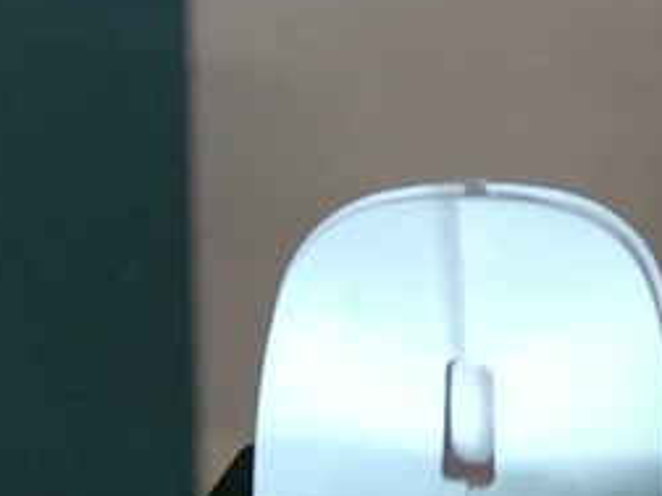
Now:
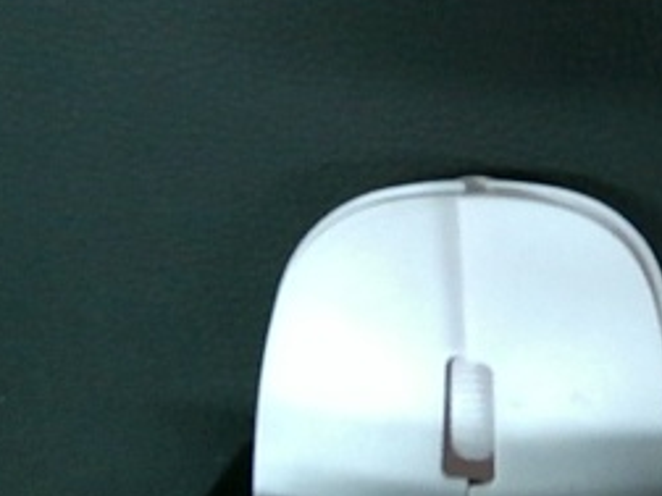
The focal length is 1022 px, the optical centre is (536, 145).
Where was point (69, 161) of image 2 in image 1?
out of view
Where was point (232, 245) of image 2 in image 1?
out of view
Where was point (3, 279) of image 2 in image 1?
out of view
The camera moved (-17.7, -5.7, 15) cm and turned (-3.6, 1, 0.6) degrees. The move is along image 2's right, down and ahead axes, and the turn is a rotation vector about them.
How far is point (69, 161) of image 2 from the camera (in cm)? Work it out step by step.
In image 1: out of view, so can't triangulate
Estimated depth ≈ 14.9 cm
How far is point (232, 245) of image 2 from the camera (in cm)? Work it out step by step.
In image 1: out of view, so can't triangulate
Estimated depth ≈ 15.2 cm
